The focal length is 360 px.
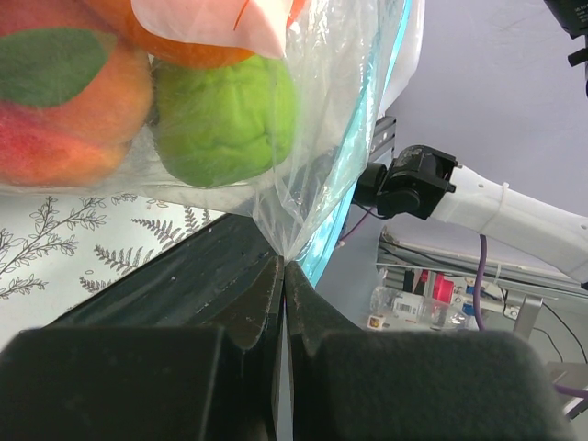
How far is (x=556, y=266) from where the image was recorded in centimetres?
42.7

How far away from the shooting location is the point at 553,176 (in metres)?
0.64

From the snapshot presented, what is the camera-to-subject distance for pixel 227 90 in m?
0.12

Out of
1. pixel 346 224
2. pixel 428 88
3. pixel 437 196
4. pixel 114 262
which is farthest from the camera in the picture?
pixel 428 88

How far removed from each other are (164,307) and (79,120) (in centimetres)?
19.1

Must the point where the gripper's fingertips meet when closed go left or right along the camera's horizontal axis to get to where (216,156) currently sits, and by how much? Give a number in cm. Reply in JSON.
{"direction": "left", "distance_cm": 2.5}

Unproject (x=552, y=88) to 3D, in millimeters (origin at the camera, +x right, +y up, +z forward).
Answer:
(436, 222, 584)

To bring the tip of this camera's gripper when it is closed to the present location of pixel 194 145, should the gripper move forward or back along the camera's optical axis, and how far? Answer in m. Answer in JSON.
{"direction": "back", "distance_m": 0.021}

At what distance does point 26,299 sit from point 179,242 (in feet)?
0.35

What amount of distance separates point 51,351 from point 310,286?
0.08m

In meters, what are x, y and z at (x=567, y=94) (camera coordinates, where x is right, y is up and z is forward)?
(0.455, 0.210, 0.577)

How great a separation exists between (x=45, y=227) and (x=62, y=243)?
13mm

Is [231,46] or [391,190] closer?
[231,46]

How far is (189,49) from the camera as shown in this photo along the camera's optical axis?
3.64 inches

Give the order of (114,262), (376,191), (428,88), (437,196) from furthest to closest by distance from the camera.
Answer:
1. (428,88)
2. (376,191)
3. (437,196)
4. (114,262)

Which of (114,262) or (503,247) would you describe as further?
(503,247)

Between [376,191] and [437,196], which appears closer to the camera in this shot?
[437,196]

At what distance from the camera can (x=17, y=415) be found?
0.095 feet

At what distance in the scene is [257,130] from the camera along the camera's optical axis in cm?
13.3

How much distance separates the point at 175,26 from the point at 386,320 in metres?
0.83

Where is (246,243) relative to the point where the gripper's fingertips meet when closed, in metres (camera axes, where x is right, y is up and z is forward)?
(-0.038, -0.002, 0.203)

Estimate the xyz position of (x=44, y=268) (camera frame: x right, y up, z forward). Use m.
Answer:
(-0.127, -0.024, 0.187)

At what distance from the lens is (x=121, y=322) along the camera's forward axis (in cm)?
23.7

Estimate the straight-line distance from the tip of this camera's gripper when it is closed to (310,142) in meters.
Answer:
0.05

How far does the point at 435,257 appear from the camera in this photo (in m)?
0.77

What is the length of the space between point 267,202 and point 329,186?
27 mm

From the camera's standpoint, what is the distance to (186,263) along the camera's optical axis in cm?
28.1
